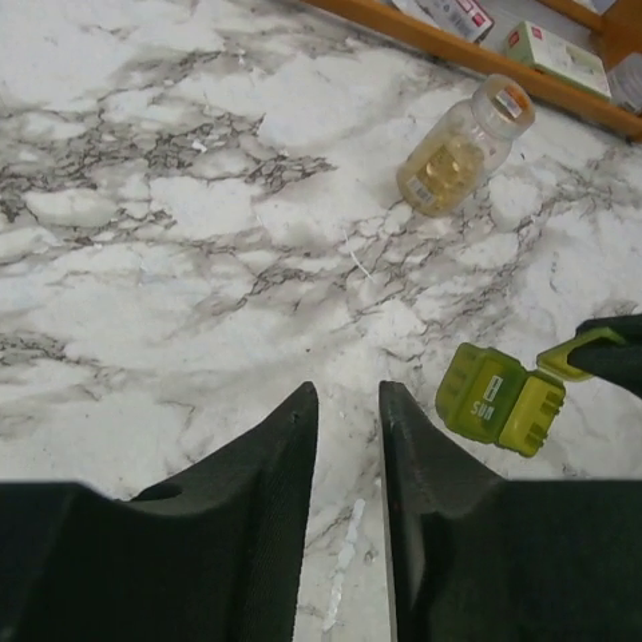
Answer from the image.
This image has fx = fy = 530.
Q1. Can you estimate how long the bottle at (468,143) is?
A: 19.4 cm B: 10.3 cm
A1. B: 10.3 cm

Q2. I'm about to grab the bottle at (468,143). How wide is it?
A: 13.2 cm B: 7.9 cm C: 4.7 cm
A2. C: 4.7 cm

